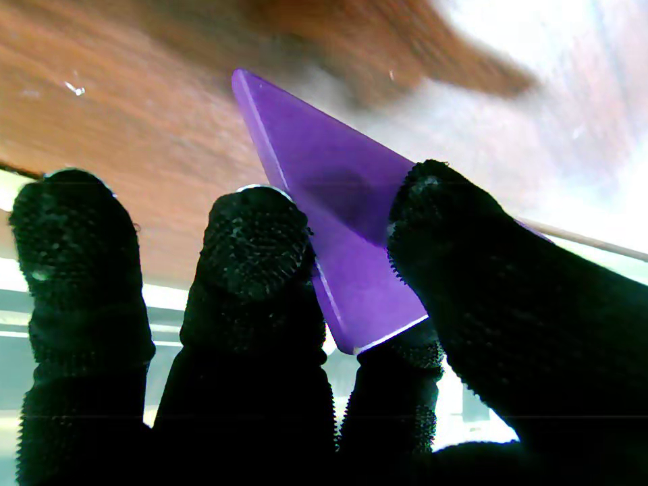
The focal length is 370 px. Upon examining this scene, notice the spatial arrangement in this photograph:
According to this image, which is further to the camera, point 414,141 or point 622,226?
point 622,226

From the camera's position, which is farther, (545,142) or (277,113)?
(545,142)

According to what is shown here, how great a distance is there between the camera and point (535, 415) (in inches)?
2.24

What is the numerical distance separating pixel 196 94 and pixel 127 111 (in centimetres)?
2.7

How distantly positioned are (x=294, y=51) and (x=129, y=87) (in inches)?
1.99

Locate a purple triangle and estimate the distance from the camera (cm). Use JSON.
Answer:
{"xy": [335, 223], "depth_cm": 10.0}

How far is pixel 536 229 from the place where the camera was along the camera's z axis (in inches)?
7.61

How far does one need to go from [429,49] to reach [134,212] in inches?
7.13

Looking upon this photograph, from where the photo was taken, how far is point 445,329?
0.220 ft

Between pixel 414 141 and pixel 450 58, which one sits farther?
pixel 414 141

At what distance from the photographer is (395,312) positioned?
105 millimetres

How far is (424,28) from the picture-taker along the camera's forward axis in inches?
3.22

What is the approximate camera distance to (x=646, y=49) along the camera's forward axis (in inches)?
3.41

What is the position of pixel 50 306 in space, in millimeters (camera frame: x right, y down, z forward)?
(-57, 13, 70)

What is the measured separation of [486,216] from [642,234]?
172 millimetres

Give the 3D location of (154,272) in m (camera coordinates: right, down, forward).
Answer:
(-0.191, 0.033, 0.395)

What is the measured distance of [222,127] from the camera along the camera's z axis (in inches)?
4.70

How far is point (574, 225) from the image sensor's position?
0.613 ft
